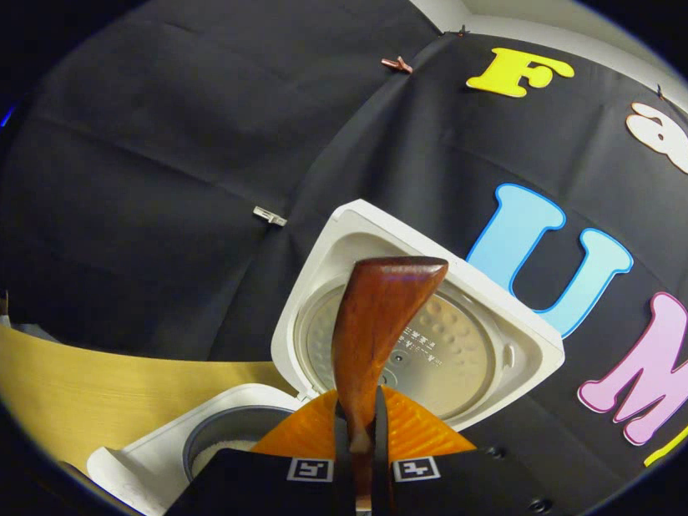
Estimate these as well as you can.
How far off is the spoon handle seen at (376, 327) from whoever took this picture, in centimeters?
Answer:
Roughly 8.5 cm
How far off is the spot at pixel (343, 370) from whoever took this picture, in centimeters?
Answer:
Roughly 9.3 cm
How far off is the spot at pixel (434, 69) from whoever took this picture, in centimeters?
Answer:
Roughly 56.6 cm
How far off is the spot at pixel (195, 278) from whoever took this picture, in centimeters?
Answer:
Roughly 79.1 cm
How far off is the spot at pixel (144, 299) from whoever took this picture, in centimeters?
Answer:
Roughly 78.1 cm
